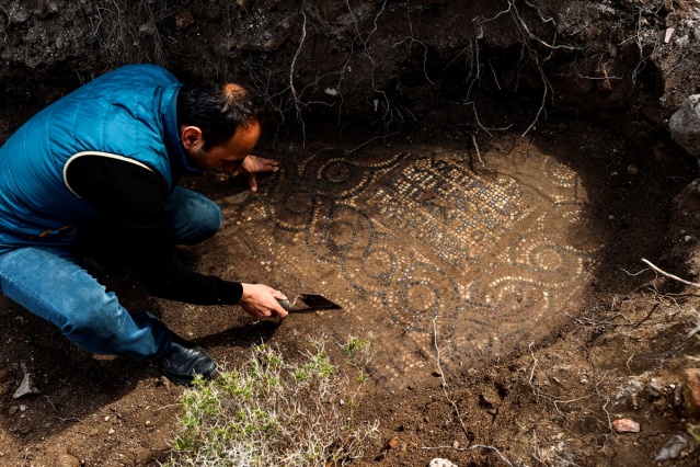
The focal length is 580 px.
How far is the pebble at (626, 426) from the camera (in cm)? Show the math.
Edge pixels: (611, 426), (640, 426)
Actual size ≈ 9.3 cm
Apparent size = 640 − 611 = 29 px
Distance = focal length × actual size / apparent size = 580 × 9.3 / 29 = 186.0 cm
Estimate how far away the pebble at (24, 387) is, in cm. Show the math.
Edge pixels: (13, 398), (36, 387)
Actual size ≈ 10.9 cm
Apparent size = √((36 − 13)² + (398 − 387)²) = 25 px
Distance = focal length × actual size / apparent size = 580 × 10.9 / 25 = 252.9 cm
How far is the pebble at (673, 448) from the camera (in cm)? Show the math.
Edge pixels: (680, 434), (657, 461)
Actual size ≈ 10.6 cm
Apparent size = √((680 − 657)² + (461 − 434)²) = 35 px
Distance = focal length × actual size / apparent size = 580 × 10.6 / 35 = 175.7 cm
